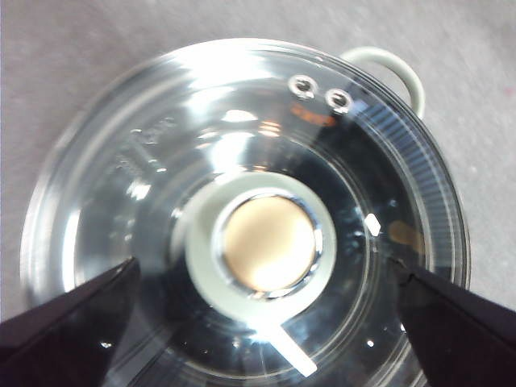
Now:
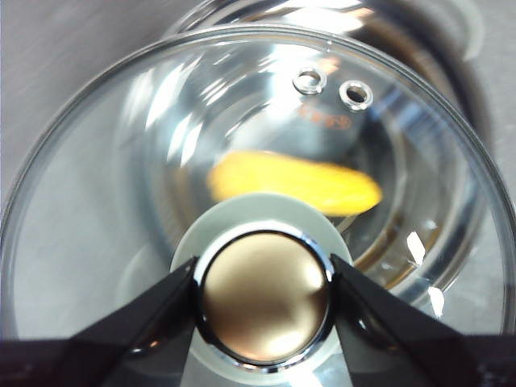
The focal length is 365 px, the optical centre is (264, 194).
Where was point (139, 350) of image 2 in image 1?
on the gripper
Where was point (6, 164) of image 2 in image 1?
out of view
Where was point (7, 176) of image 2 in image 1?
out of view
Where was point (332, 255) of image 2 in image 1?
on the gripper
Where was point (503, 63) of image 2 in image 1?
[459, 102]
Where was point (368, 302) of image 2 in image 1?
on the gripper
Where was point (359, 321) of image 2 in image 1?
on the gripper
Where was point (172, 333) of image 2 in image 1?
on the gripper
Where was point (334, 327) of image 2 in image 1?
on the gripper
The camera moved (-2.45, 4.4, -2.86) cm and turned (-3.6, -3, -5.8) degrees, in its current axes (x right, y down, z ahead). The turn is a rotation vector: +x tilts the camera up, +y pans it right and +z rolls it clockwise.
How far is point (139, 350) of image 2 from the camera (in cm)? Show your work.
Match in image 1: it moves with the camera, so can't triangulate
Estimated depth ≈ 7.8 cm
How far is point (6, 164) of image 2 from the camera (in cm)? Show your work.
Match in image 1: out of view, so can't triangulate
Estimated depth ≈ 36.4 cm
